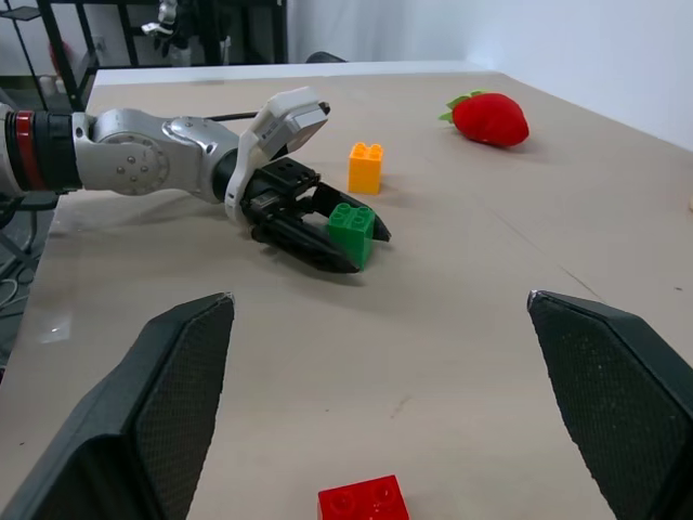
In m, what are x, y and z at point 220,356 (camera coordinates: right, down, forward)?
(-0.025, 0.020, 0.088)

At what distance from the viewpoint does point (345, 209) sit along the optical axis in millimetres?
313

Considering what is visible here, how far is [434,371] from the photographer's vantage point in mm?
249

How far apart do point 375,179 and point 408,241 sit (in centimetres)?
8.3

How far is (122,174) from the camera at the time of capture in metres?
0.322

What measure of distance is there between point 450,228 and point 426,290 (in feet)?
0.308

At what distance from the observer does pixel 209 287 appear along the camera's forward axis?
29.7cm

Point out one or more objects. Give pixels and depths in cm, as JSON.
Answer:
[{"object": "yellow-orange cube", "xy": [366, 169], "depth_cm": 40.4}]

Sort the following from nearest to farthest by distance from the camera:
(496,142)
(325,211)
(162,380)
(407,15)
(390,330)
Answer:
(162,380) → (390,330) → (325,211) → (496,142) → (407,15)

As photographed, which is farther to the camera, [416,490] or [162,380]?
[416,490]

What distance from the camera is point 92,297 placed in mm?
285

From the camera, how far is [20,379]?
0.763 feet

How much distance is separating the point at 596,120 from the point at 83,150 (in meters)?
0.690

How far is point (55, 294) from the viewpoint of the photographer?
0.287m

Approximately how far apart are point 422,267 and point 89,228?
270 millimetres

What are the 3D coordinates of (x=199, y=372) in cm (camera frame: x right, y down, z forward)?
(-2.6, 2.0, 7.7)

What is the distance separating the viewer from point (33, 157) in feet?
0.984

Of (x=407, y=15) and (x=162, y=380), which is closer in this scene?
(x=162, y=380)
